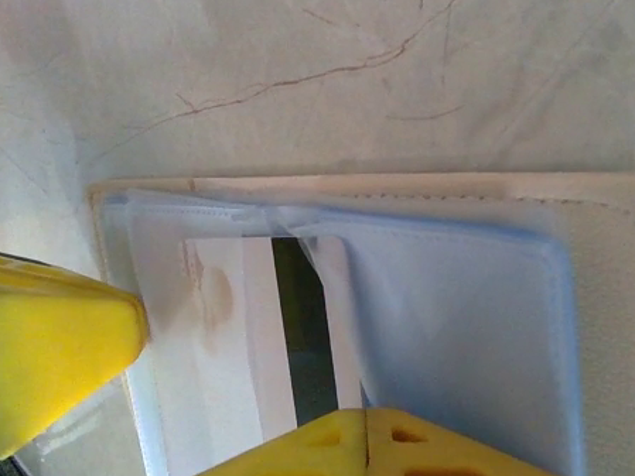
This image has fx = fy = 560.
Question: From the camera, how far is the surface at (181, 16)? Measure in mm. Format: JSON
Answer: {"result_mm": 120}

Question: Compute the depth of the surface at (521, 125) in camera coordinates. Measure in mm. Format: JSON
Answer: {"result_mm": 71}

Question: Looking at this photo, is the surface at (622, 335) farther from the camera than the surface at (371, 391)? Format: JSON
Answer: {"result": false}

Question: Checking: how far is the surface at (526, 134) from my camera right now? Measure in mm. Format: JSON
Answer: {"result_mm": 70}

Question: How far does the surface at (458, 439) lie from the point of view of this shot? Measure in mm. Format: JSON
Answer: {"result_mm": 76}

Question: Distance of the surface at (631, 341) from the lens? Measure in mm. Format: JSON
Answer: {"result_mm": 66}

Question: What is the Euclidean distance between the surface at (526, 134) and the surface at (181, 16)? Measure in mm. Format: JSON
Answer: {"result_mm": 82}

